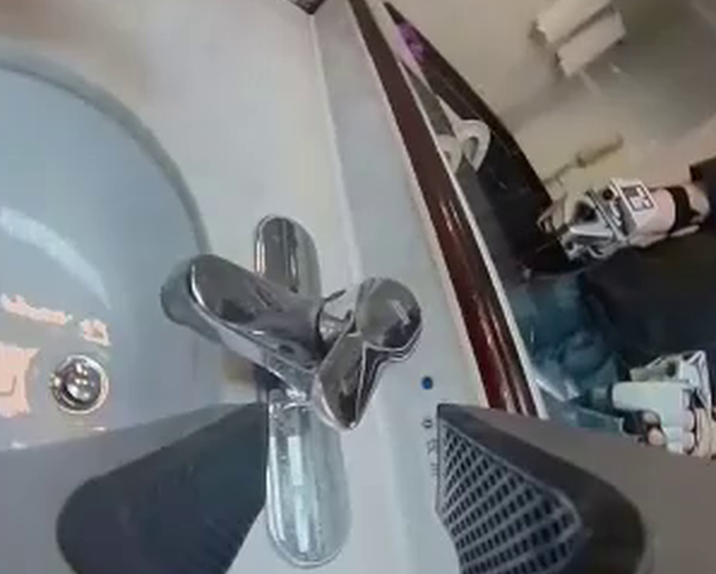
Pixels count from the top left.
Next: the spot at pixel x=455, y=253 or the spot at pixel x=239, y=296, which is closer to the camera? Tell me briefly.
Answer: The spot at pixel x=239, y=296 is closest.
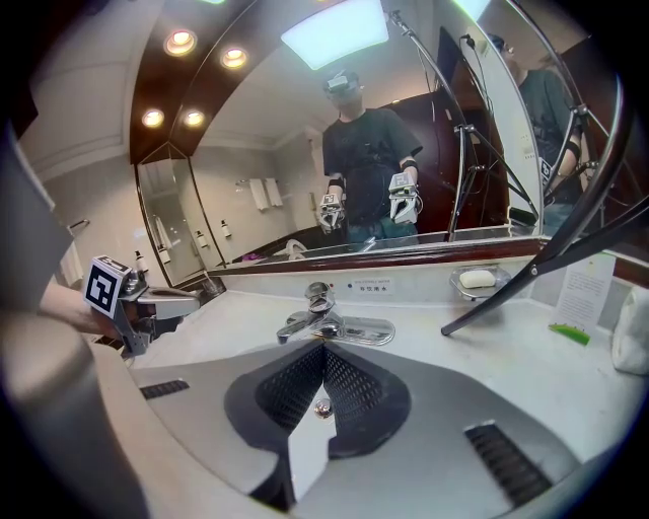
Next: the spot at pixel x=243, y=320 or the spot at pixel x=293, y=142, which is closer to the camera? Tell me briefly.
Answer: The spot at pixel x=243, y=320 is closest.
